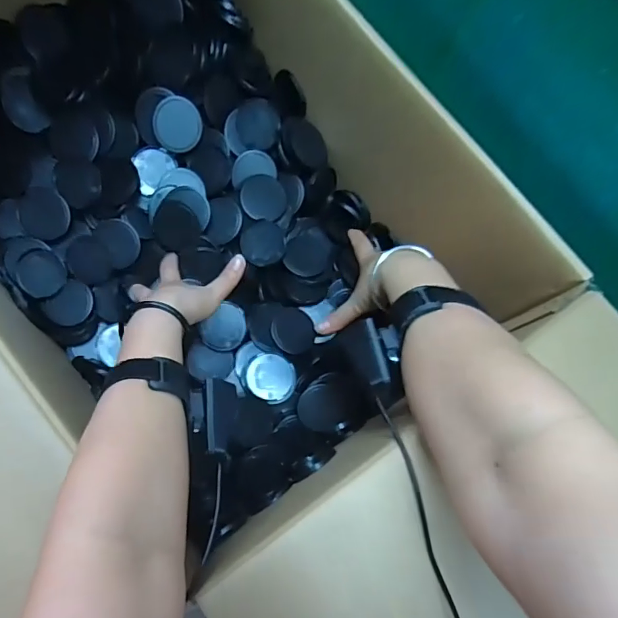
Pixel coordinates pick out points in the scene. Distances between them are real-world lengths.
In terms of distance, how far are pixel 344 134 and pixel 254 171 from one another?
0.334 feet

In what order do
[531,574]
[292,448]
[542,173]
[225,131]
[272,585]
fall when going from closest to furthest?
[531,574]
[272,585]
[292,448]
[225,131]
[542,173]

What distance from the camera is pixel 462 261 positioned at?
50.3 centimetres

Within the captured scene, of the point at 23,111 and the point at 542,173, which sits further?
the point at 542,173

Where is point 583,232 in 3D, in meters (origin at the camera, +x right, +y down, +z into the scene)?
(0.497, -0.123, 0.965)

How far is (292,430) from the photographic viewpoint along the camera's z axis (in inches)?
18.34

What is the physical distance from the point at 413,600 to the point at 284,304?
1.051 feet

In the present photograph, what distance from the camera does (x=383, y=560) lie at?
0.966 feet

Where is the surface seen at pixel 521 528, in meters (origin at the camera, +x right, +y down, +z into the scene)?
(0.097, 0.104, 0.212)

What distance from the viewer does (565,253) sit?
0.40m

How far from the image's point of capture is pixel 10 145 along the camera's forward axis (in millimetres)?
482

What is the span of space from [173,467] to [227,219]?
0.31 meters

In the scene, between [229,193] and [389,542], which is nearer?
[389,542]

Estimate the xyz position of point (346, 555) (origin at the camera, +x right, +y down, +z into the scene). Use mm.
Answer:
(25, 170, 293)

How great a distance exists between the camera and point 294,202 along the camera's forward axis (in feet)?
1.80

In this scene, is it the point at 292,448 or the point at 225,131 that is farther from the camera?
the point at 225,131

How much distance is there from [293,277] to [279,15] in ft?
0.83

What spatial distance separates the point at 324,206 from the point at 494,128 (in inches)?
23.07

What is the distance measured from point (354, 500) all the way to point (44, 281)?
1.279 feet

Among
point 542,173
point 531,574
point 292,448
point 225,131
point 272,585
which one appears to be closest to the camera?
point 531,574

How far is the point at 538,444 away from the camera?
0.23m

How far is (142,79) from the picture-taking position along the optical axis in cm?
51.1

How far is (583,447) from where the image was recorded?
0.22m
